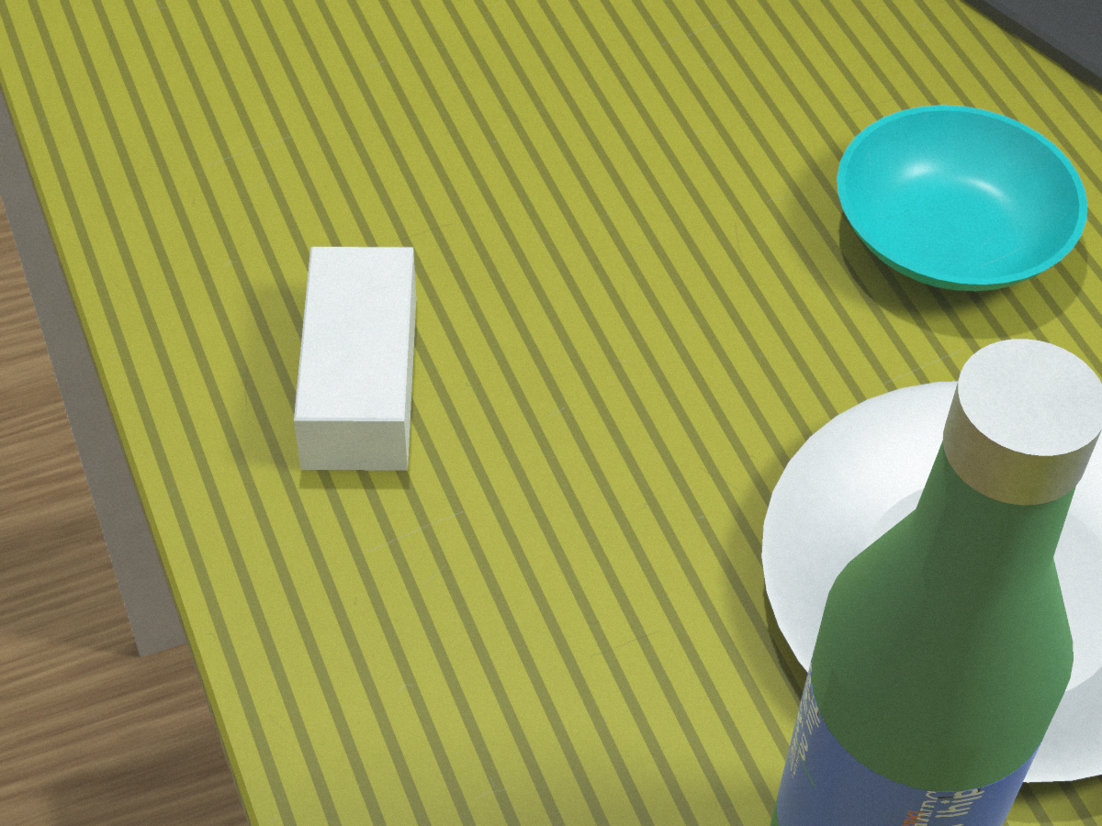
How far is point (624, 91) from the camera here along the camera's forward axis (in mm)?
770

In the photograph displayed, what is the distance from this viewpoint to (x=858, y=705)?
1.457 ft

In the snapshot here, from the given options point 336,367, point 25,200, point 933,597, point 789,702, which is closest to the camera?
point 933,597

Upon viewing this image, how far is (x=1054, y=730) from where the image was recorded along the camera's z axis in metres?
0.58

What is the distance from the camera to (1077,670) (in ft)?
1.98

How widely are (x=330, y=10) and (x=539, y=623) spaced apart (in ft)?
1.03

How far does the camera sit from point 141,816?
141.4 cm

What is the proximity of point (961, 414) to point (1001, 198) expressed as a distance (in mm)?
371

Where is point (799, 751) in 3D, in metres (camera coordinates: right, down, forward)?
(0.065, 0.088, 0.493)

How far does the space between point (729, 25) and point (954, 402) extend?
442mm

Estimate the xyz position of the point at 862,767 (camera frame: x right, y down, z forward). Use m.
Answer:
(0.076, 0.086, 0.460)

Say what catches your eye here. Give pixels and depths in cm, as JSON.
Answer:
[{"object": "bottle", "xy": [952, 615], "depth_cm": 41.8}, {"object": "box", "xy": [356, 359], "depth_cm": 64.4}]

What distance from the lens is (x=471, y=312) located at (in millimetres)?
696

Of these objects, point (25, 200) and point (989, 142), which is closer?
point (989, 142)

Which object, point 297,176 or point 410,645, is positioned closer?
point 410,645

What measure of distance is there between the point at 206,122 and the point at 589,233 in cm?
16.3

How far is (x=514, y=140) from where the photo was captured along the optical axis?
0.75 meters

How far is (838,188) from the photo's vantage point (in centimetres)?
70.5
